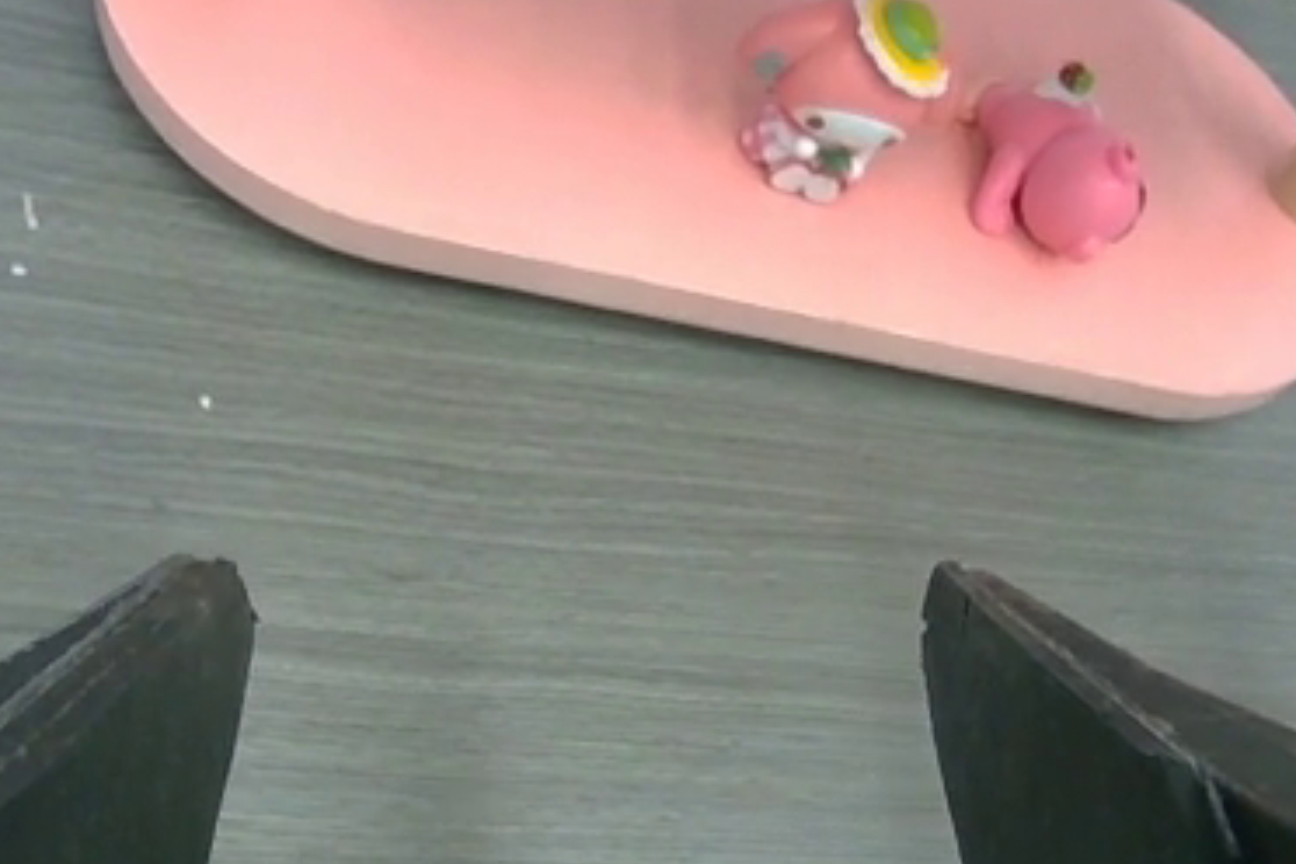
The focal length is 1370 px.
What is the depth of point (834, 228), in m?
0.371
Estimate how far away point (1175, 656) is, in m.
0.375
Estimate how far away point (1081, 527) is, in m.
0.387
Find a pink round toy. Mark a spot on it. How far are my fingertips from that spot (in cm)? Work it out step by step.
Where the fingertips would meet: pixel (581, 597), depth: about 14.9 cm
Pink round toy: pixel (1064, 175), depth: about 37.2 cm
Ahead = object depth - fingertip depth = 37.2 - 14.9 = 22.3 cm
Right of the fingertips: about 12.6 cm
Down from the fingertips: about -8.7 cm
Straight-line distance = sqrt(ahead^2 + right^2 + down^2) = sqrt(22.3^2 + 12.6^2 + (-8.7)^2) = 27.1 cm
